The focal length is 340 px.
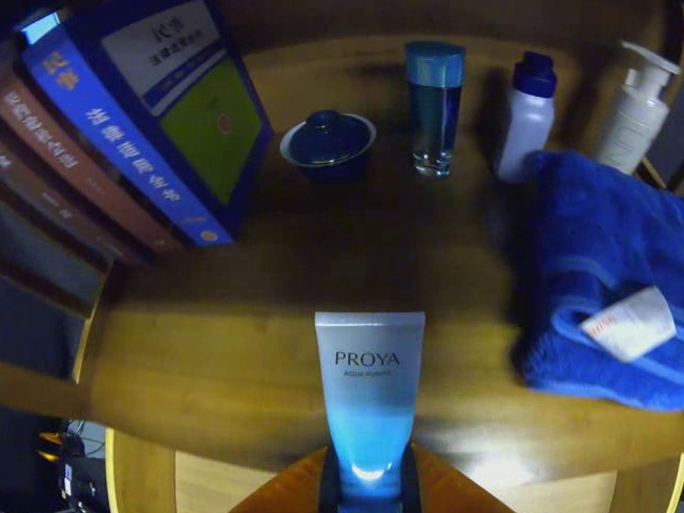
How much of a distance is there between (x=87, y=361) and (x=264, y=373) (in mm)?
204

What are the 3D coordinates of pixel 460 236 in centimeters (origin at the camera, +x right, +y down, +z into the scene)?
(8.9, -2.0, 25.2)

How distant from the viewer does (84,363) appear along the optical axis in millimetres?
254

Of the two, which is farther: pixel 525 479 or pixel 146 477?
pixel 146 477

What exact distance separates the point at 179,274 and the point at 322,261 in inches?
5.53

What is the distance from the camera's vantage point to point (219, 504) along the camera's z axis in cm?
23.8

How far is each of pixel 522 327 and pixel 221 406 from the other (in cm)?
22.3

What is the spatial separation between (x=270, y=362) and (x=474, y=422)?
0.146 m

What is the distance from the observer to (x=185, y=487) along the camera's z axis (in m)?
0.252

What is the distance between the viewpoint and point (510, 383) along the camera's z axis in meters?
0.183

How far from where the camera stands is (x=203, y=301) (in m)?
0.274

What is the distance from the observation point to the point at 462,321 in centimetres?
21.4

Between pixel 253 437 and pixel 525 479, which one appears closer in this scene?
pixel 525 479

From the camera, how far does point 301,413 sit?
0.203 m

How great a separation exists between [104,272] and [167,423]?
194 millimetres

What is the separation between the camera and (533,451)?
15.4 centimetres

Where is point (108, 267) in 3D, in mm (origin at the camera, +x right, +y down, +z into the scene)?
(-249, 0, 307)

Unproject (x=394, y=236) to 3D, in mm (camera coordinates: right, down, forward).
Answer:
(40, -19, 266)

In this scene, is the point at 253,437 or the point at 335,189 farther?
the point at 335,189

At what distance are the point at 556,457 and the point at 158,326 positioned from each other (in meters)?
0.333

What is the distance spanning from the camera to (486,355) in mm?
197
